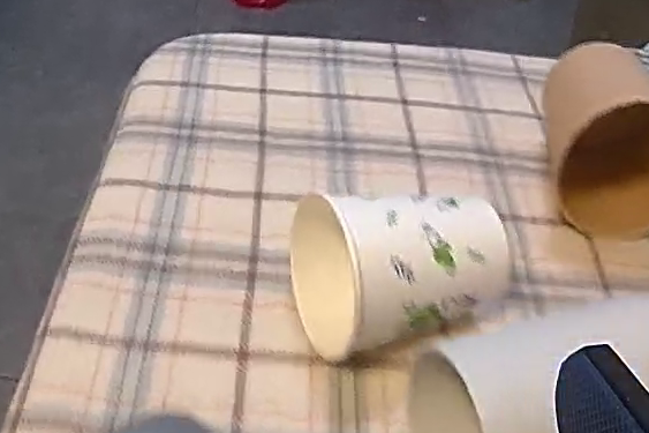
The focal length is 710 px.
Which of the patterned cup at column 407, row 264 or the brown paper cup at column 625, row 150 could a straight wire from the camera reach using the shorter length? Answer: The patterned cup
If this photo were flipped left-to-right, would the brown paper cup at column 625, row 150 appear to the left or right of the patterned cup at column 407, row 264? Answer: Left
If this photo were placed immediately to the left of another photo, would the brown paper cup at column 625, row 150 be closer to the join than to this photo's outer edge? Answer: Yes
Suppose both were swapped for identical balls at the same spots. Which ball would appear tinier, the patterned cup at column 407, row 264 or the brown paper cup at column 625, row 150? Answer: The brown paper cup
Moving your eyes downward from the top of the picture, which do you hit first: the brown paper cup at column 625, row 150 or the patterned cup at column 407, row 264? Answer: The brown paper cup
